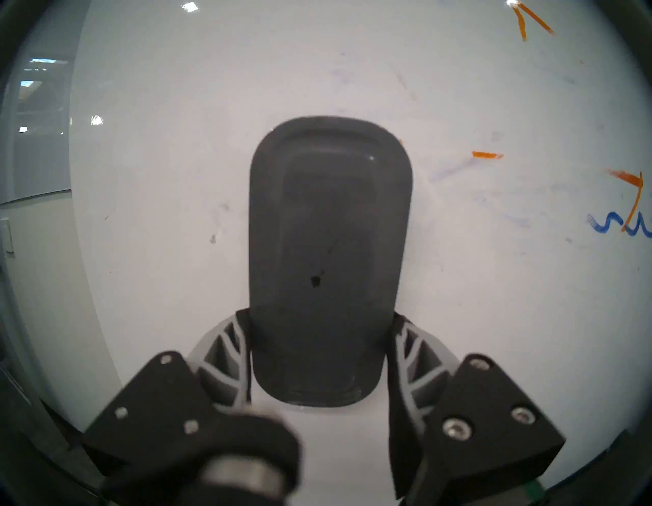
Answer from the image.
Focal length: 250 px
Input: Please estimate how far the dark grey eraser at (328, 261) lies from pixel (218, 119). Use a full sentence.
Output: The actual distance between the dark grey eraser at (328, 261) and pixel (218, 119) is close to 8.2 cm.
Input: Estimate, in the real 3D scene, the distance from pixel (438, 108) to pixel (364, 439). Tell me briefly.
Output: The estimated distance from pixel (364, 439) to pixel (438, 108) is 18.7 cm.
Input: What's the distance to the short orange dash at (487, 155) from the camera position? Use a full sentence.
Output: The image puts the short orange dash at (487, 155) at a depth of 9.6 cm.
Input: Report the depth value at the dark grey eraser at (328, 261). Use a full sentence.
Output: Looking through the camera, the dark grey eraser at (328, 261) is about 9.4 cm away.
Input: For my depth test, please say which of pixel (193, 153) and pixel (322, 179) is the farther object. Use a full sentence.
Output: Measured from the camera, the farther of pixel (193, 153) and pixel (322, 179) is pixel (193, 153).
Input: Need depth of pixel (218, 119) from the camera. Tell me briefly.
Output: The camera sees pixel (218, 119) at a depth of 10.8 cm.
